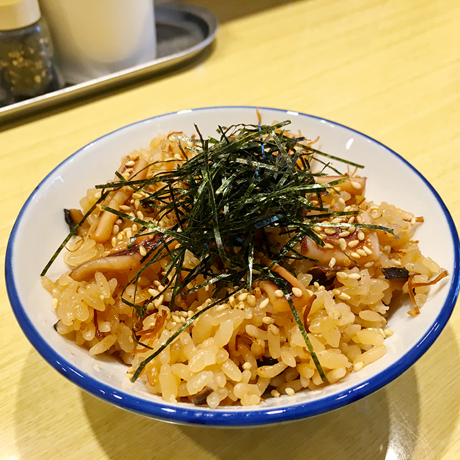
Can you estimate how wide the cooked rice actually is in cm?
10.0 cm.

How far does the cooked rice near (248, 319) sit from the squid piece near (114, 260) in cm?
4.2 cm.

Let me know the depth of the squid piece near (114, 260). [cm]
18.3 cm.

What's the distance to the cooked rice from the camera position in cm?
17.2 cm.

